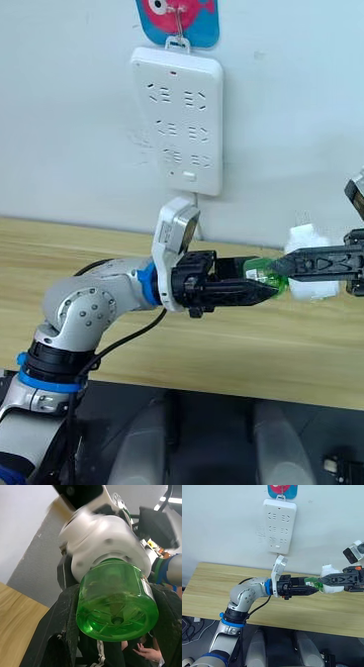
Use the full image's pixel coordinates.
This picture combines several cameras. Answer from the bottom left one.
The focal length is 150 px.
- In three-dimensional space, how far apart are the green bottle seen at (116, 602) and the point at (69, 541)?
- 63 mm
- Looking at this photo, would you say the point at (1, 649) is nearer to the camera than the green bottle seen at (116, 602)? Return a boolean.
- False
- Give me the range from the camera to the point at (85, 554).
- 109 mm
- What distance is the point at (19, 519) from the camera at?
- 416 mm
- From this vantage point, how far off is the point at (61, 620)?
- 65 mm
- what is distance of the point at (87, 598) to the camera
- 74 mm
